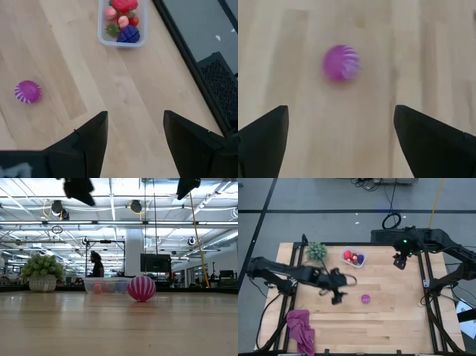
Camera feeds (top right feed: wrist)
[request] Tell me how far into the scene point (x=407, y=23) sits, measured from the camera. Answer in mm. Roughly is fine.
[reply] 392
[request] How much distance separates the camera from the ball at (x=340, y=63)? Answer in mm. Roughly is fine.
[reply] 311
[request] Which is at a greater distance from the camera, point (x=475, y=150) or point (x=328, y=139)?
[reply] point (x=328, y=139)
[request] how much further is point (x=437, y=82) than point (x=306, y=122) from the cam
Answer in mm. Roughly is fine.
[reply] 52
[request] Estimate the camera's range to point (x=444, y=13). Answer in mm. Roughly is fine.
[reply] 409
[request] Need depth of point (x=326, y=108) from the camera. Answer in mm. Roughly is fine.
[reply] 327
